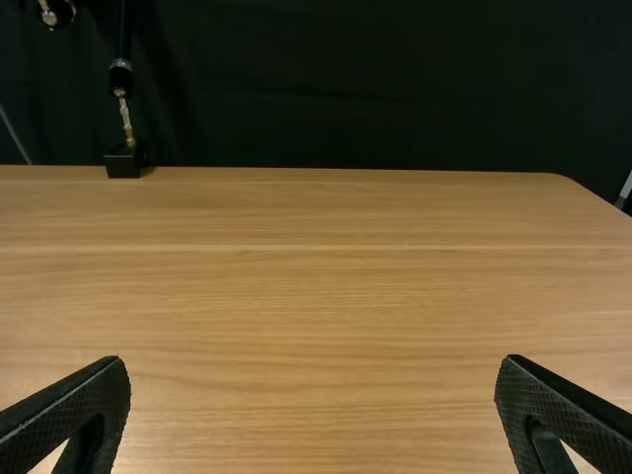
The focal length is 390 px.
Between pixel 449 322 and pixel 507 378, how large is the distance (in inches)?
9.96

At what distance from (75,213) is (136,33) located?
0.338 m

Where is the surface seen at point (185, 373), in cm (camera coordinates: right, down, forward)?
(-9.0, 9.7, 27.5)

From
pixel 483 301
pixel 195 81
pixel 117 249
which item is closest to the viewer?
pixel 483 301

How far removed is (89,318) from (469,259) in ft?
1.220

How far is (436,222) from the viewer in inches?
18.84

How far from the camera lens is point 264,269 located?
0.386m

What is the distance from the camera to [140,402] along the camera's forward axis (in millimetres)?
253

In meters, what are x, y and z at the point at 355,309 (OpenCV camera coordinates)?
(0.041, 0.062, 0.339)

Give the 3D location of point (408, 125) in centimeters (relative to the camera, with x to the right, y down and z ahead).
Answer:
(17.9, -20.6, 69.5)

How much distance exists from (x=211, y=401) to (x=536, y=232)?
42.1cm

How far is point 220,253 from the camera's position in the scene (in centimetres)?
40.6

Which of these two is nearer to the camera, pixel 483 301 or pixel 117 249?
pixel 483 301

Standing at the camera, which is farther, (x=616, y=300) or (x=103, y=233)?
(x=103, y=233)

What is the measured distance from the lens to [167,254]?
0.401 m

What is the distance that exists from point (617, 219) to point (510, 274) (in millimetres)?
241

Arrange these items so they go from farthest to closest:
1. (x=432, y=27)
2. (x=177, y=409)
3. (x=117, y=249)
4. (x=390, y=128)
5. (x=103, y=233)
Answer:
(x=390, y=128), (x=432, y=27), (x=103, y=233), (x=117, y=249), (x=177, y=409)

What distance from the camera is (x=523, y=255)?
16.62 inches

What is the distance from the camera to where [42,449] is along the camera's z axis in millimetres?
67

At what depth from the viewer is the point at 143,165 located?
0.596m

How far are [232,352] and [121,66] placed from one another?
47.1cm

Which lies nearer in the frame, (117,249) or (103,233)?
(117,249)

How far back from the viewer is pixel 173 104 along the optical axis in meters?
0.673
